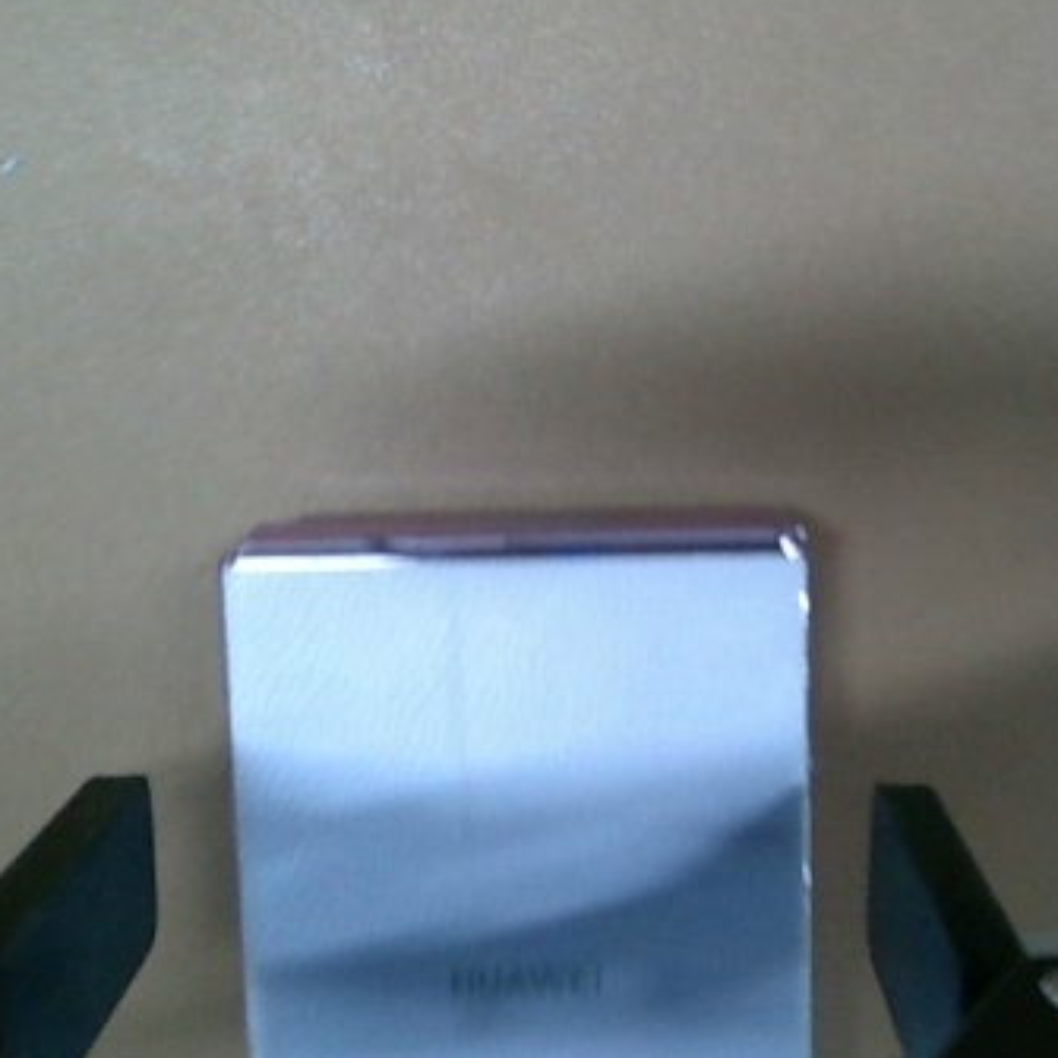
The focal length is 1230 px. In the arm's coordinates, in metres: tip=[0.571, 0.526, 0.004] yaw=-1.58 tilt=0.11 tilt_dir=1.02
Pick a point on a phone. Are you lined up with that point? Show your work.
Phone: pixel (522, 731)
Where the gripper would land: (524, 816)
Offset right in the picture: about 0.002 m
Offset up in the picture: about 0.015 m
Picture right, in the arm's axes = (cos(yaw), sin(yaw)) = (cos(-1.58), sin(-1.58)) = (-0.009, -1.000)
Picture up, in the arm's axes = (-sin(yaw), cos(yaw)) = (1.000, -0.009)
Move = offset right * picture right + offset up * picture up = 0.002 * (-0.009, -1.000) + 0.015 * (1.000, -0.009) = (0.015, -0.002) m
Target = tip + move = (0.571, 0.526) + (0.015, -0.002) = (0.586, 0.524) m
Distance to move = sqrt(0.015^2 + (-0.002)^2) = 0.015 m
Lined up (within 0.02 m)? 0.015 < 0.02, so yes
